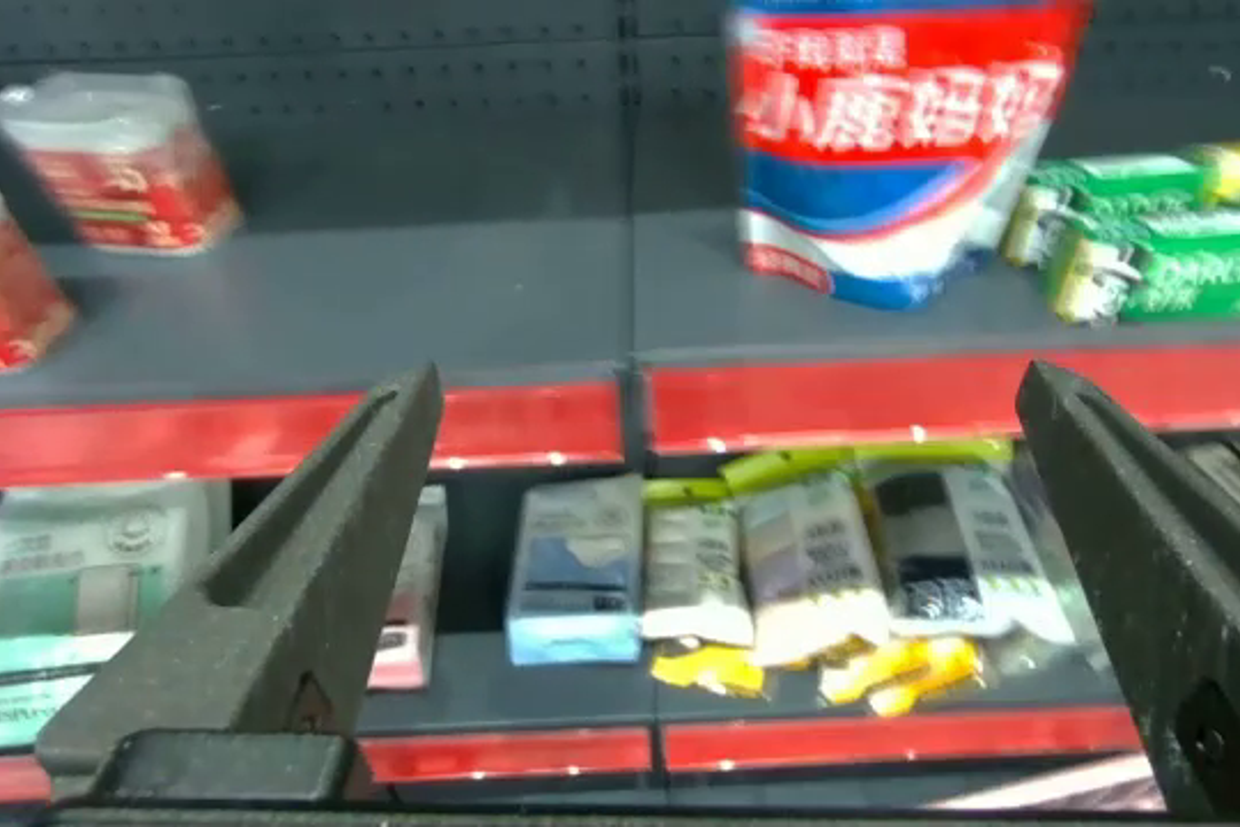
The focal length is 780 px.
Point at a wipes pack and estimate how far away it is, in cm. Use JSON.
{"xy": [896, 90], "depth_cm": 32.4}
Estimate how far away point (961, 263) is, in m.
0.39
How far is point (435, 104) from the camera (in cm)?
57.3
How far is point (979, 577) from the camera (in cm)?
63.9
